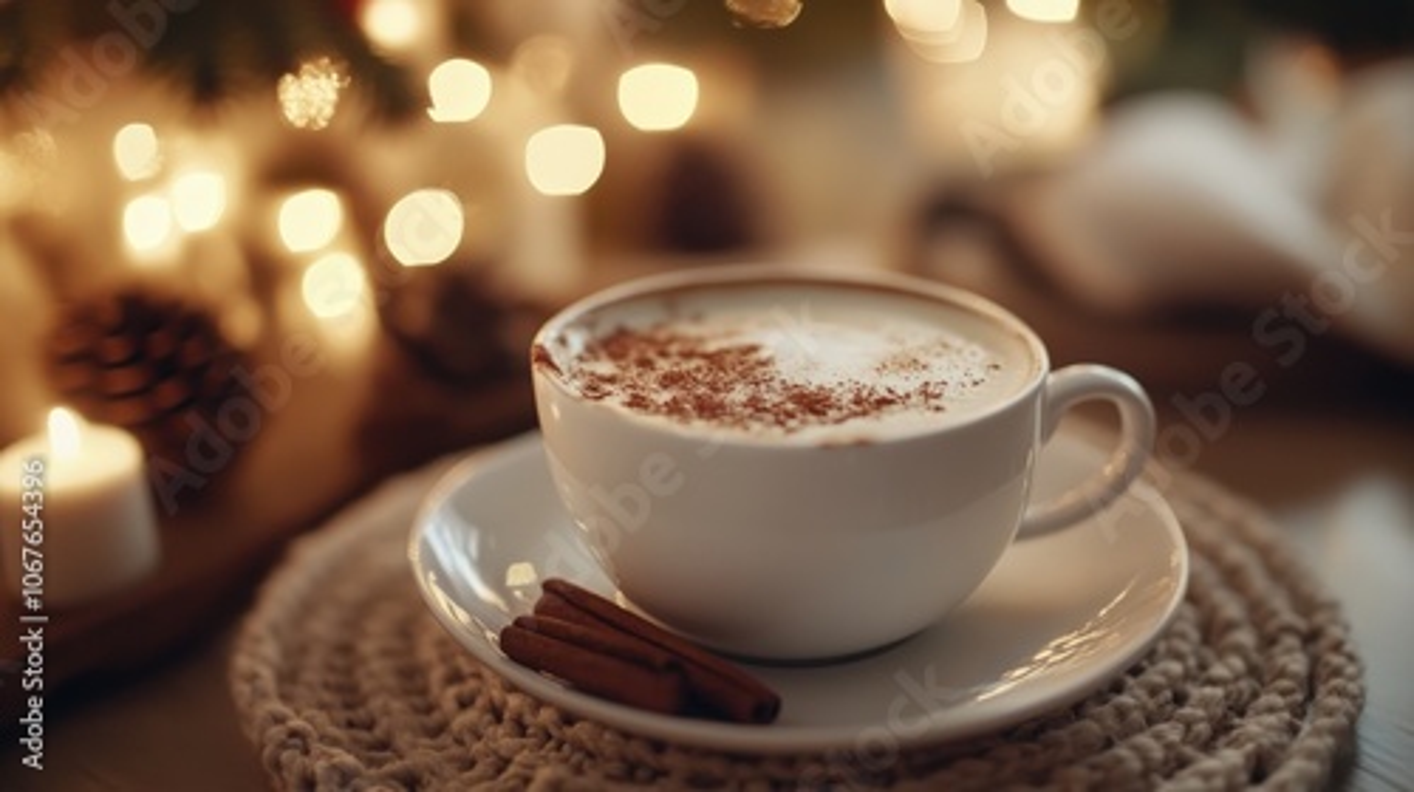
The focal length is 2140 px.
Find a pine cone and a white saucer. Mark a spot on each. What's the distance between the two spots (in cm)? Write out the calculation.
Pine cone: pixel (145, 369), depth ~ 54.0 cm
White saucer: pixel (858, 700), depth ~ 41.8 cm
Offset in the image plane ~ 18.4 cm
Depth offset = 54.0 - 41.8 = 12.2 cm
Straight-line distance = sqrt(offset in the image plane**2 + depth offset**2) = sqrt(18.4**2 + 12.2**2) = 22.1 cm
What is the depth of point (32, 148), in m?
0.594
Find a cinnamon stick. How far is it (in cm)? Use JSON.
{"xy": [694, 660], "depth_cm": 41.2}
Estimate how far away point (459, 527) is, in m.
0.474
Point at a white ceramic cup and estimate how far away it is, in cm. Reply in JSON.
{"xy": [815, 499], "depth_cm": 40.3}
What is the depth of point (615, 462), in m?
0.417
